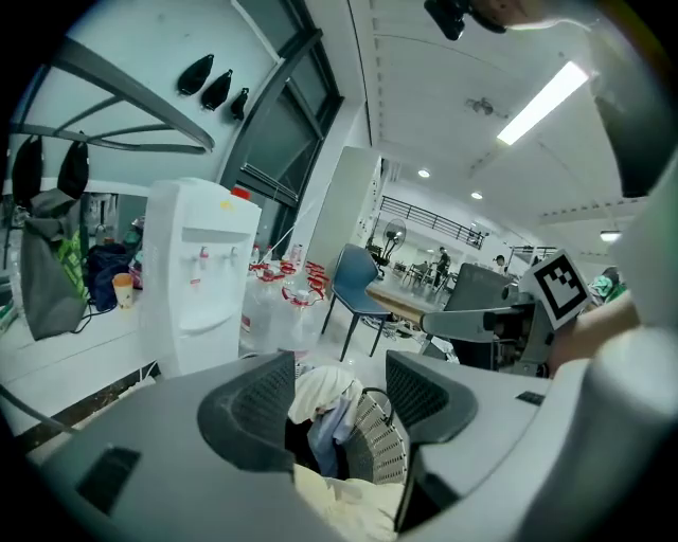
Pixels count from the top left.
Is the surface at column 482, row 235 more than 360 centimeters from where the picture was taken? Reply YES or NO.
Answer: YES
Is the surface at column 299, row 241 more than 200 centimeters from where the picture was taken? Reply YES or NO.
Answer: NO
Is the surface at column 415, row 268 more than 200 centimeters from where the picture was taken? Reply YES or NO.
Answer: YES
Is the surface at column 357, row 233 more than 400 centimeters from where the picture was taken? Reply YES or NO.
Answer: NO
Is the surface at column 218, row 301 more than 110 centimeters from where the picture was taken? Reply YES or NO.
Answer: NO
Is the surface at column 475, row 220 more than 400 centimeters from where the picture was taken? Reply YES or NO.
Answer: YES
